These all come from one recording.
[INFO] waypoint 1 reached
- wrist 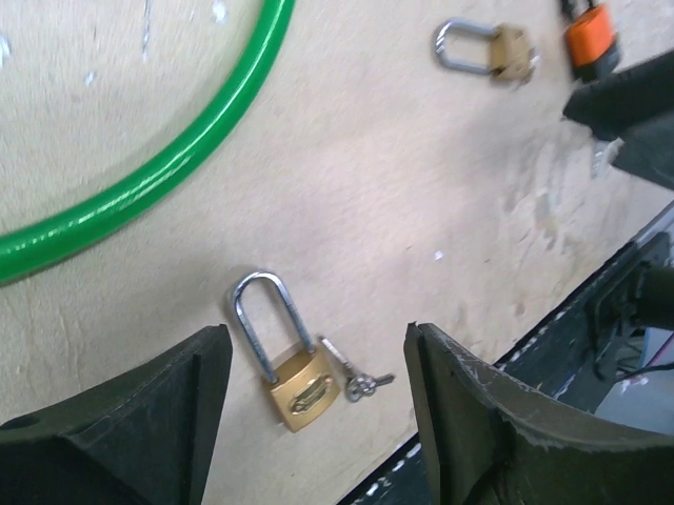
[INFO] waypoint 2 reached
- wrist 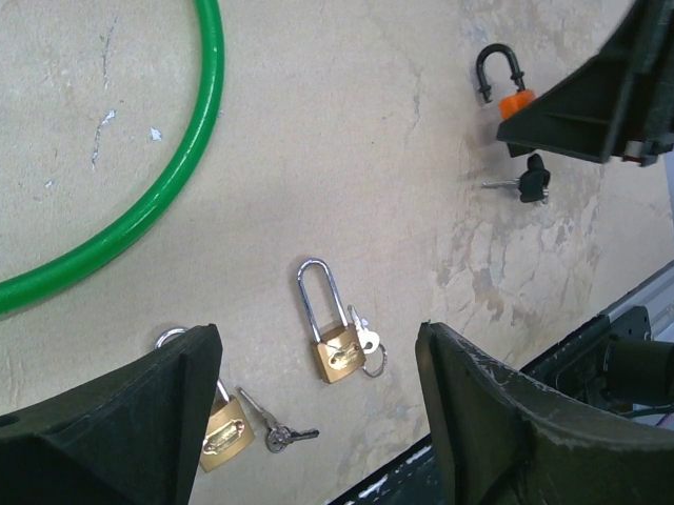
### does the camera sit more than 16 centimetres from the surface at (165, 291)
yes

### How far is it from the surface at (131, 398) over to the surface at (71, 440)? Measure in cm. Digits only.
1.9

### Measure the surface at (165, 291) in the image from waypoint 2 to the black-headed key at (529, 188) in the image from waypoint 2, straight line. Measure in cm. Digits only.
29.7

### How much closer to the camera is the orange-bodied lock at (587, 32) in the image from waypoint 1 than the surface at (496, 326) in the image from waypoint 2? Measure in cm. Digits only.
5.6

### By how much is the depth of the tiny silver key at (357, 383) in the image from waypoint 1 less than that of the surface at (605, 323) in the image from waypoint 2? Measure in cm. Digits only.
23.9

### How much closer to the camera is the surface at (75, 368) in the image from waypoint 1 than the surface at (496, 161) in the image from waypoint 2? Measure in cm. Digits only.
23.1

